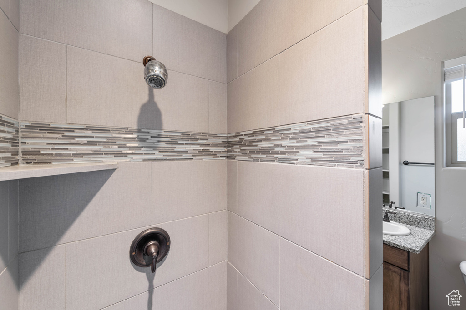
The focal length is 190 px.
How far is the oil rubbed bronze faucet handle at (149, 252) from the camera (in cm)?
84.5
